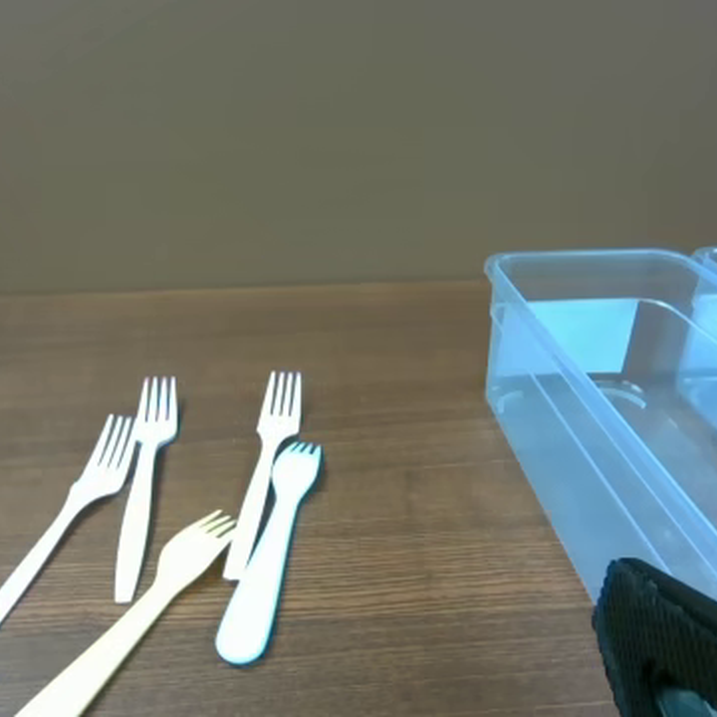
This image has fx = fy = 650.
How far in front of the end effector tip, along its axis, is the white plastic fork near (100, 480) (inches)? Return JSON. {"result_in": 9.3}
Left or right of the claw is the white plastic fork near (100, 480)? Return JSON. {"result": "left"}
